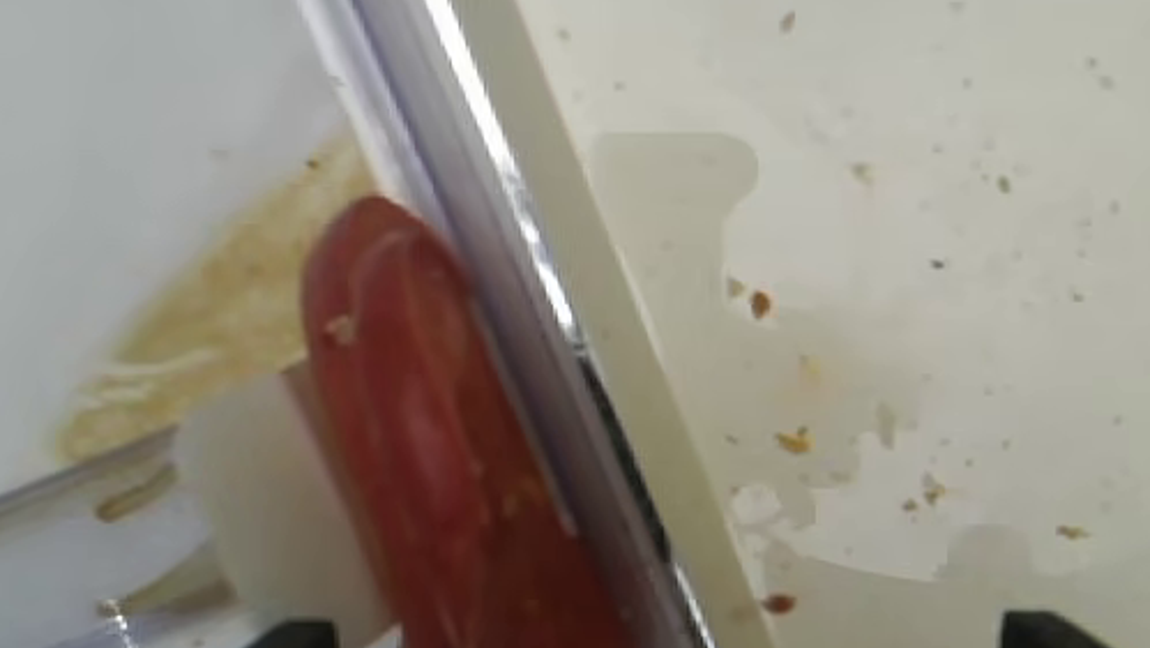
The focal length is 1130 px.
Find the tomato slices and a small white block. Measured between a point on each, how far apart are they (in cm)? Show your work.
Tomato slices: pixel (471, 540), depth ≈ 14.7 cm
Small white block: pixel (275, 510), depth ≈ 14.7 cm
Offset in the image plane ≈ 2.6 cm
Depth offset = 14.7 - 14.7 = 0.0 cm
Distance = √(offset in the image plane² + depth offset²) = √(2.6² + 0.0²) = 2.6 cm
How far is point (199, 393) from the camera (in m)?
0.198
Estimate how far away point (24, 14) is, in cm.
18.5
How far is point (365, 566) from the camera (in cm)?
15.5
